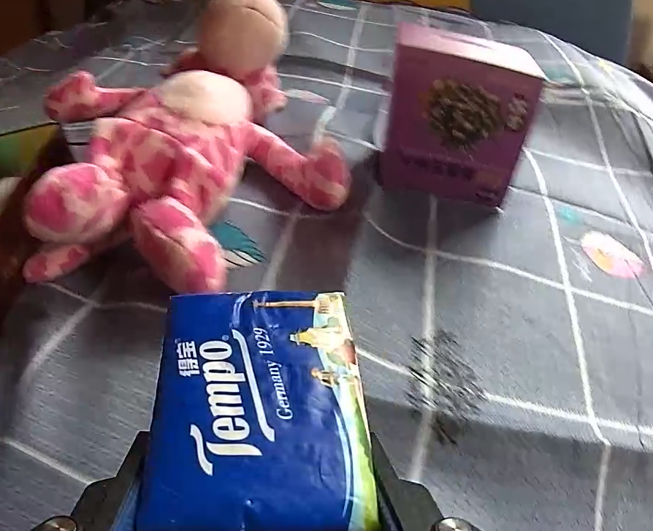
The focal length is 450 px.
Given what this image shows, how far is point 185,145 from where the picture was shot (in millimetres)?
236

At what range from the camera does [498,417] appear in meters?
0.205

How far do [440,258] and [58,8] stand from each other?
1.486 metres

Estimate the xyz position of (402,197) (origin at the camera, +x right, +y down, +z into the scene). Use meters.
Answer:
(0.057, -0.051, 0.332)

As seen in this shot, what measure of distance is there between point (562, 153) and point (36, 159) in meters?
0.488

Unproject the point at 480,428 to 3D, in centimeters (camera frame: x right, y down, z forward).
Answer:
(7.7, 7.6, 19.9)

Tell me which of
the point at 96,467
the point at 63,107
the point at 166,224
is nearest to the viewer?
the point at 96,467

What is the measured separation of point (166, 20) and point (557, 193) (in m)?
0.710

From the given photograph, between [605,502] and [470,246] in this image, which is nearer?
[605,502]

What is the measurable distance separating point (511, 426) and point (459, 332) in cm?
6.3

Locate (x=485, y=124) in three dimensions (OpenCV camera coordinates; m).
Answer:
(0.111, -0.097, 0.285)

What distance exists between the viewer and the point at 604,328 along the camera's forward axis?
0.261 metres

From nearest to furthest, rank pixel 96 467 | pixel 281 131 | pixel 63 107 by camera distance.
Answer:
1. pixel 96 467
2. pixel 63 107
3. pixel 281 131

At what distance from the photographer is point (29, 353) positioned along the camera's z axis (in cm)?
20.1

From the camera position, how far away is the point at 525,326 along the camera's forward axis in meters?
0.255

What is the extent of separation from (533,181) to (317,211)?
212mm

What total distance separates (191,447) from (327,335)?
0.044 metres

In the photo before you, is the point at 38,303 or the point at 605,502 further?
the point at 38,303

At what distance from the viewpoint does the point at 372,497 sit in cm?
8.5

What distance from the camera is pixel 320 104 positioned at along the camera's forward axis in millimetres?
442

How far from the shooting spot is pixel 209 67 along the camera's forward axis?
324mm

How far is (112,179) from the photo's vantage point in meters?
0.214
